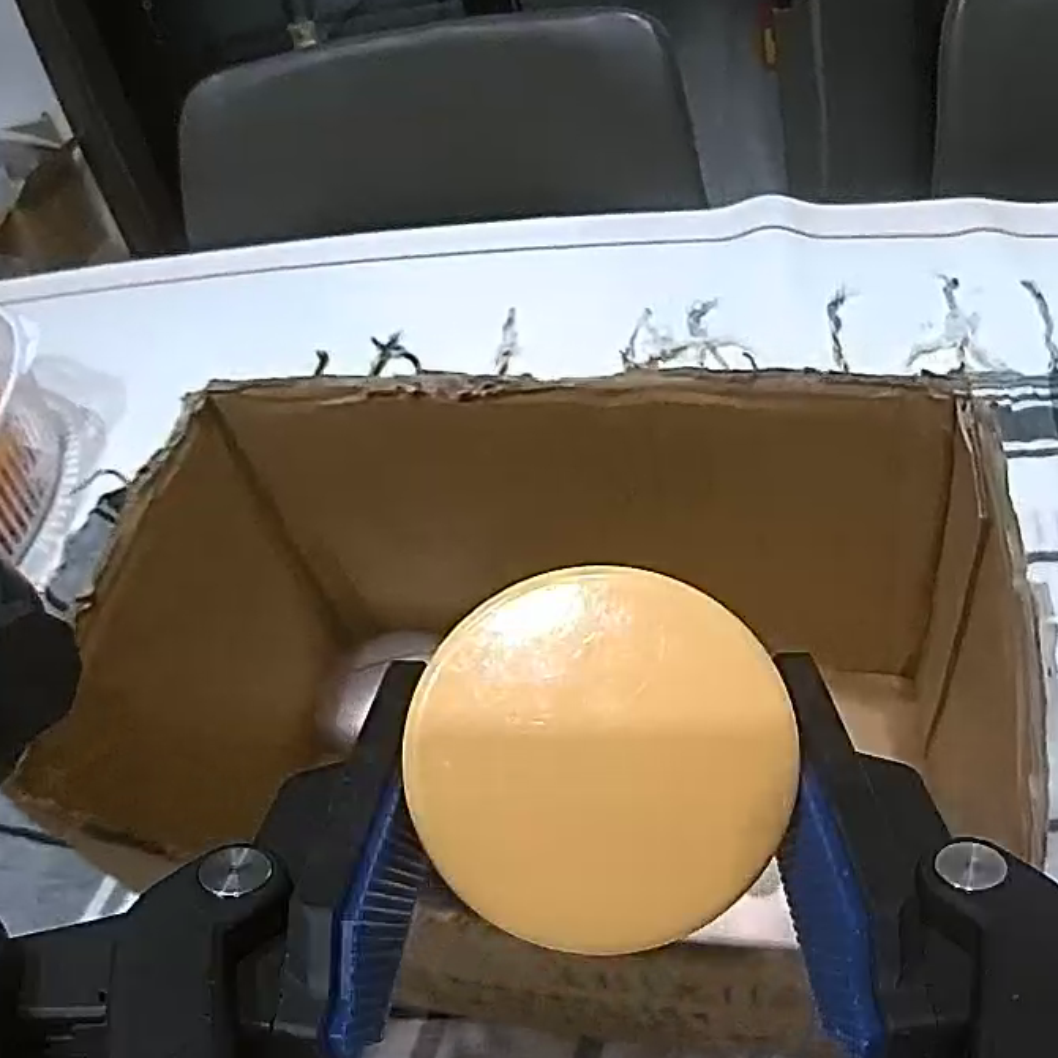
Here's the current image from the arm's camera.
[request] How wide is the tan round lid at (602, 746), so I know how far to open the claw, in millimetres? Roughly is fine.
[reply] 39 millimetres.
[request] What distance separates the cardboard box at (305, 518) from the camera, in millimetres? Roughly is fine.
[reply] 322 millimetres.
